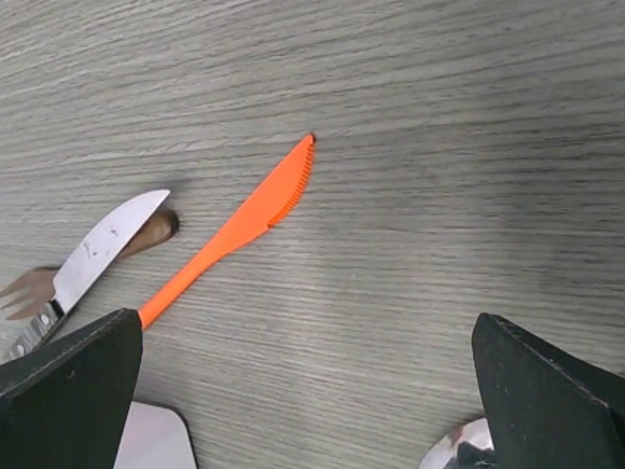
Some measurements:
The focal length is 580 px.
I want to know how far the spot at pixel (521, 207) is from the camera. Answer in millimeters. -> 157 mm
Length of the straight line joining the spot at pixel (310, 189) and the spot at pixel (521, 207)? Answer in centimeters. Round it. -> 7 cm
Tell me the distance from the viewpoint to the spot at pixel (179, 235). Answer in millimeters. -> 240 mm
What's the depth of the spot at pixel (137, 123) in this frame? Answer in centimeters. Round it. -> 24 cm
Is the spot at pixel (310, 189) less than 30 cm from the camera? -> Yes
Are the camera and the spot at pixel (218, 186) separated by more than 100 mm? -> Yes
